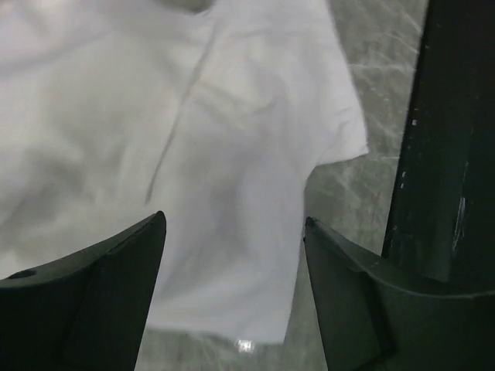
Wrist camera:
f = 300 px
For alignment with the shirt seen at (193, 139), what lateral step should the arm take? Roughly is fine. Answer in a sentence. The horizontal offset in the image from the tool tip to the shirt seen at (193, 139) is 4 cm left.
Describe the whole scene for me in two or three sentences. A white garment that looks like a short-sleeved shirt is spread out on a grey, marble-patterned surface. Two dark gripper fingers reach in from the bottom corners. A dark, nearly black strip runs along the right side.
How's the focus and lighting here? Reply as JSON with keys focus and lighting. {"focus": "soft, somewhat blurry", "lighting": "dim"}
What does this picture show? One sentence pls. A wrist or gripper camera view of a white shirt-like garment lying on a grey marbled surface, with two dark gripper fingers in the foreground.
Give the along-axis distance from the fingertip plane to the shirt seen at (193, 139). Roughly is fine. Answer in a sentence. Moving straight along its axis, the tool tip reaches the level of the shirt seen at (193, 139) after 12 cm.
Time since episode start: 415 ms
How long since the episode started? 415 ms
